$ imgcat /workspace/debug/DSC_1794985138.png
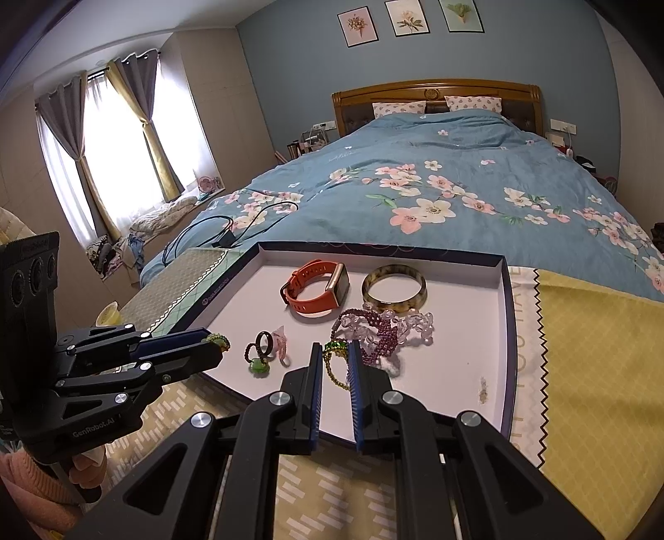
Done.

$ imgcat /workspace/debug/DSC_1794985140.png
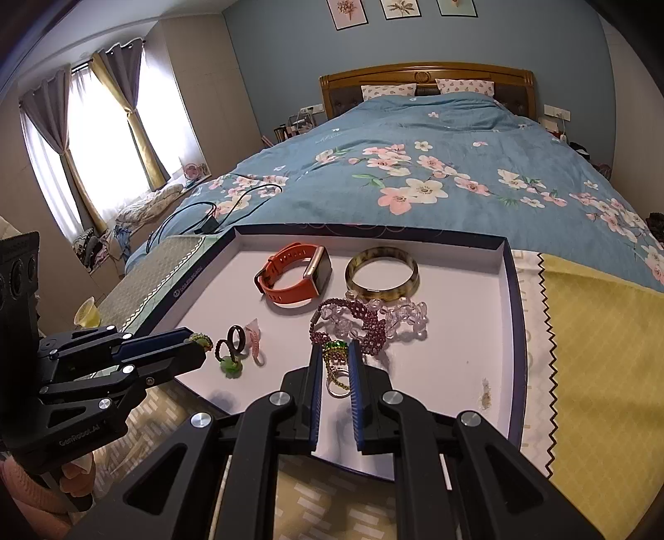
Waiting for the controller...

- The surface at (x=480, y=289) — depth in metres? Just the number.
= 0.18
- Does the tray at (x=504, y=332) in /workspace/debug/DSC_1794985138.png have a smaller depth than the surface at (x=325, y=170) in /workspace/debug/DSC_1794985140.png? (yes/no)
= yes
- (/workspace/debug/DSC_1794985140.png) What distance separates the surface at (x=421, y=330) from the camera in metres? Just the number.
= 0.17
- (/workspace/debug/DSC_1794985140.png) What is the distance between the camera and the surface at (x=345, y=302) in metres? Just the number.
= 0.18
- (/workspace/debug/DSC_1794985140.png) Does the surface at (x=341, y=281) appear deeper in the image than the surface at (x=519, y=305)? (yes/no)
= yes
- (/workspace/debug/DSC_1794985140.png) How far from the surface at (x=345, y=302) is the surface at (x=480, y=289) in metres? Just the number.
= 0.11
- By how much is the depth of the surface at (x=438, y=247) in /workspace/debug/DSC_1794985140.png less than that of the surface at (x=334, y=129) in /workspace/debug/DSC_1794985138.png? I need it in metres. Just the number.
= 1.95
